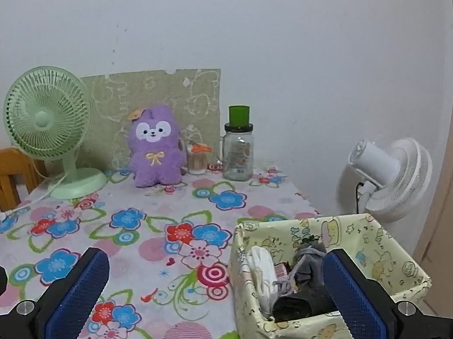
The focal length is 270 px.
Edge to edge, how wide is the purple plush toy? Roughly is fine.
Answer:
13 cm wide.
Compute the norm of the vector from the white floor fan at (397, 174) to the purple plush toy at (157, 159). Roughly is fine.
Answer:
roughly 70 cm
